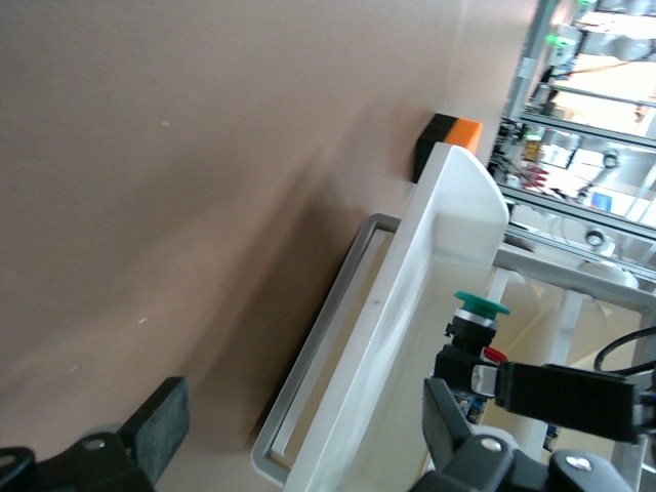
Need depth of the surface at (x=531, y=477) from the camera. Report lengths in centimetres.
around 10.0 cm
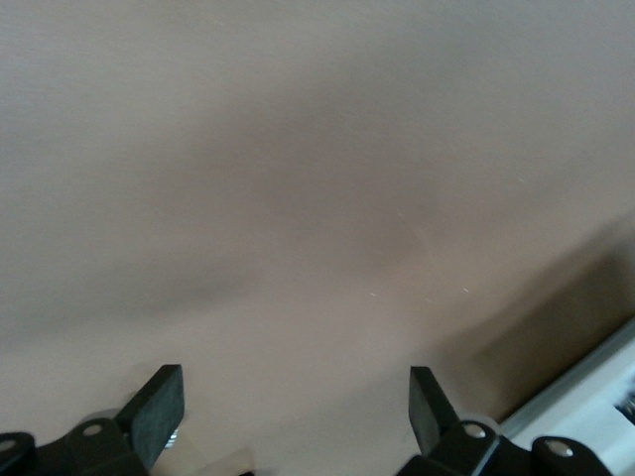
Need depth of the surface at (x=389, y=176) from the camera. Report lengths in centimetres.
around 24.0 cm
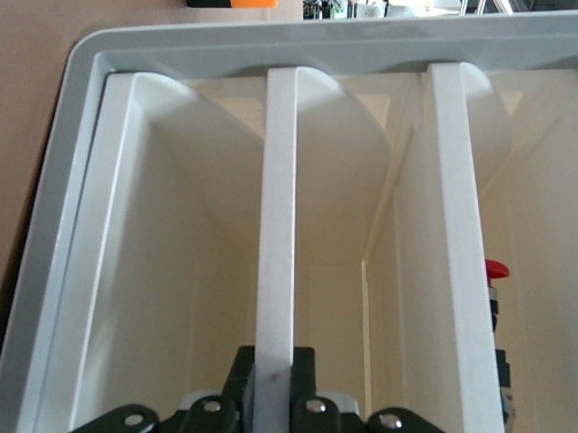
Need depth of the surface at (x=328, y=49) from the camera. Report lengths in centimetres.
around 18.0 cm
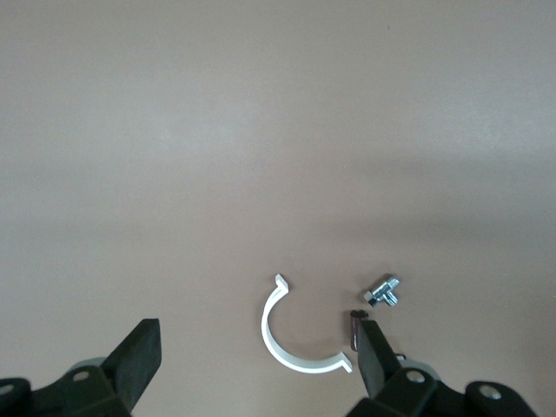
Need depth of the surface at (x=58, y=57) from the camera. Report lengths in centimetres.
around 51.0 cm
